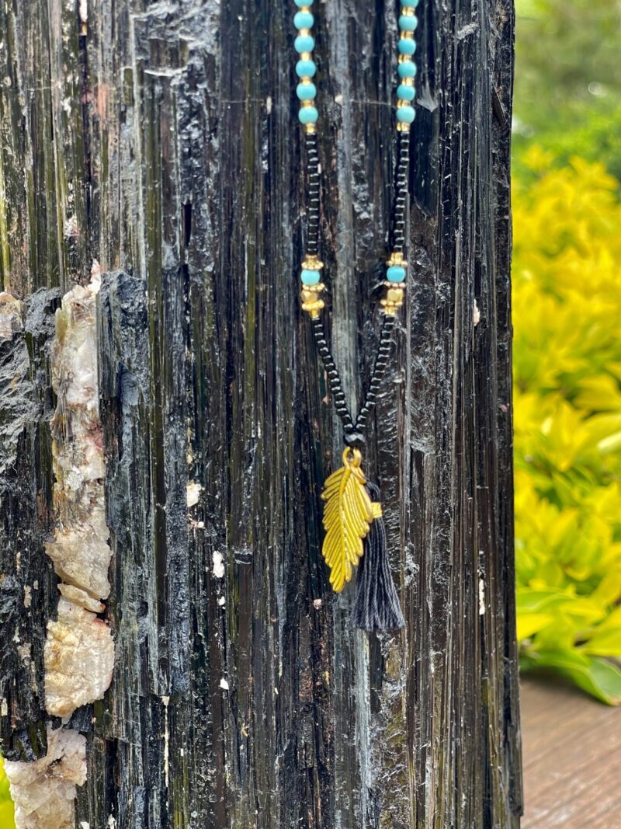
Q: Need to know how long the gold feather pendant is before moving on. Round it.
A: About 1 inch.
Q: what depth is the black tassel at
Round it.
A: About 11 inches.
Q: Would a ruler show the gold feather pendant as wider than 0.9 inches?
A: Nope.
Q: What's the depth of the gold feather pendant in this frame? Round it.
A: About 11 inches.
